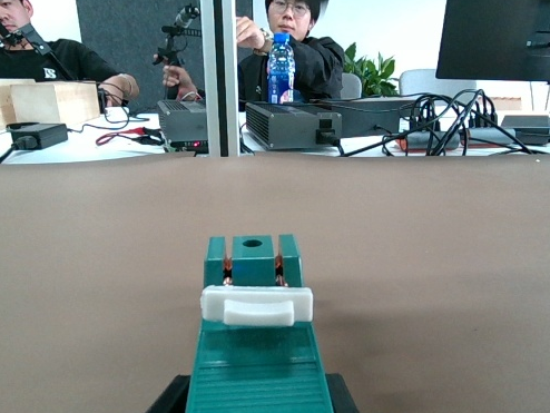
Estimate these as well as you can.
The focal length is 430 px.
Distance from the switch seen at (257, 379) to the spot at pixel (429, 188) (inches)?
Answer:
14.5
farther from camera: the spot at pixel (508, 71) than the spot at pixel (257, 387)? Reply YES or NO.
Answer:
YES
The spot at pixel (395, 105) to the spot at pixel (257, 387), how far (inches)?
Answer:
31.1
How far away does the switch seen at (257, 379) sit from the point where this was shot (inches)?
Answer:
5.0
Which one's further back, the spot at pixel (429, 188) or the spot at pixel (265, 163)?
Answer:
spot at pixel (265, 163)
distance camera the spot at pixel (1, 115)
[inches]
Answer:
35.6
